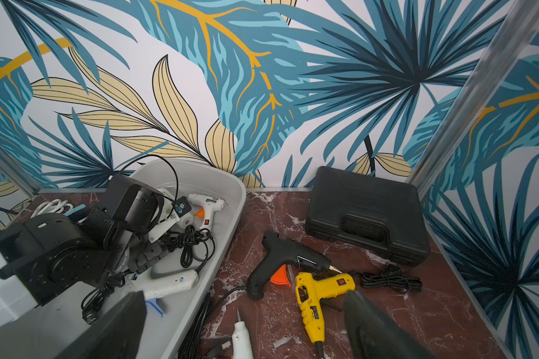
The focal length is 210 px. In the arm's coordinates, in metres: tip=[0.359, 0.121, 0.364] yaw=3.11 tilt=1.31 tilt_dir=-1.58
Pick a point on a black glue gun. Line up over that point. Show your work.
Black glue gun: at (287, 257)
Spot straight below the gripper: below the picture
Error right in the picture ≈ 0.072 m
Error up in the picture ≈ 0.199 m
Picture right, in the arm's axes = (cos(yaw), sin(yaw)) = (cos(3.11), sin(3.11)) = (-1.000, 0.032)
Picture up, in the arm's axes = (-sin(yaw), cos(yaw)) = (-0.032, -1.000)
Move = error right × picture right + error up × picture up = 0.072 × (-1.000, 0.032) + 0.199 × (-0.032, -1.000) = (-0.078, -0.197) m
Goal = tip + move = (0.359, 0.121) + (-0.078, -0.197) = (0.281, -0.076) m
Distance to move = √((-0.078)² + (-0.197)²) = 0.212 m
Lined up to begin with (within 0.02 m)? 0.212 ≥ 0.02, so no
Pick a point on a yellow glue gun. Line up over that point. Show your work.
Yellow glue gun: at (314, 296)
Spot straight below the gripper: below the picture
Error right in the picture ≈ 0.111 m
Error up in the picture ≈ 0.127 m
Picture right, in the arm's axes = (cos(yaw), sin(yaw)) = (cos(3.11), sin(3.11)) = (-1.000, 0.032)
Picture up, in the arm's axes = (-sin(yaw), cos(yaw)) = (-0.032, -1.000)
Move = error right × picture right + error up × picture up = 0.111 × (-1.000, 0.032) + 0.127 × (-0.032, -1.000) = (-0.115, -0.123) m
Goal = tip + move = (0.359, 0.121) + (-0.115, -0.123) = (0.244, -0.002) m
Distance to move = √((-0.115)² + (-0.123)²) = 0.168 m
Lined up to begin with (within 0.02 m)? 0.168 ≥ 0.02, so no
